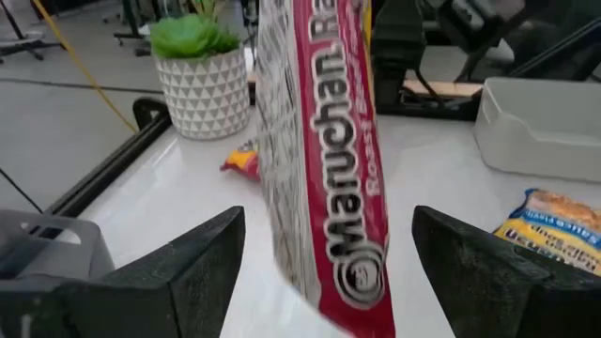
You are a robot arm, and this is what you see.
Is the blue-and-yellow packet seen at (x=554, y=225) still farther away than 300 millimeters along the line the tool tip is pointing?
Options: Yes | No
No
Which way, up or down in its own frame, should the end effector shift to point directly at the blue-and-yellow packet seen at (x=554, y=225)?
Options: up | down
down
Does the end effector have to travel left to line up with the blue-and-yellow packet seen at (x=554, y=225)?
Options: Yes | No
No
